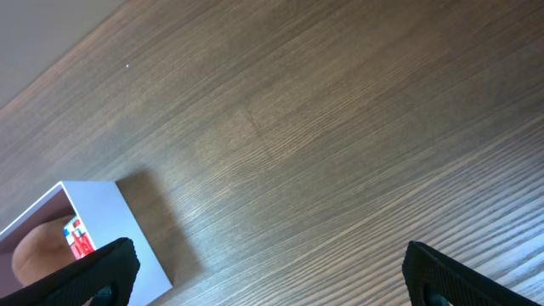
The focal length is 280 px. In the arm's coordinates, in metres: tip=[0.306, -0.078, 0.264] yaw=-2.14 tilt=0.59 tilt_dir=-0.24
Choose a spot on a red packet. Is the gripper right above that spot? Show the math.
Red packet: pixel (76, 235)
Spot straight below the gripper: (314, 204)
Gap right in the picture ≈ -0.308 m
Gap up in the picture ≈ -0.044 m
Picture right, in the arm's axes = (cos(yaw), sin(yaw)) = (cos(-2.14), sin(-2.14)) = (-0.539, -0.842)
Picture up, in the arm's axes = (-sin(yaw), cos(yaw)) = (0.842, -0.539)
Move = gap right * picture right + gap up * picture up = -0.308 * (-0.539, -0.842) + (-0.044) * (0.842, -0.539) = (0.129, 0.283) m
Goal = tip + move = (0.306, -0.078) + (0.129, 0.283) = (0.435, 0.205) m
Distance to move = sqrt(0.129^2 + 0.283^2) = 0.311 m
Lined up (within 0.02 m)? 0.311 >= 0.02, so no
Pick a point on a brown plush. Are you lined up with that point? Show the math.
Brown plush: pixel (42, 254)
Spot straight below the gripper: (314, 204)
Gap right in the picture ≈ -0.354 m
Gap up in the picture ≈ -0.071 m
Picture right, in the arm's axes = (cos(yaw), sin(yaw)) = (cos(-2.14), sin(-2.14)) = (-0.539, -0.842)
Picture up, in the arm's axes = (-sin(yaw), cos(yaw)) = (0.842, -0.539)
Move = gap right * picture right + gap up * picture up = -0.354 * (-0.539, -0.842) + (-0.071) * (0.842, -0.539) = (0.131, 0.336) m
Goal = tip + move = (0.306, -0.078) + (0.131, 0.336) = (0.437, 0.258) m
Distance to move = sqrt(0.131^2 + 0.336^2) = 0.361 m
Lined up (within 0.02 m)? 0.361 >= 0.02, so no
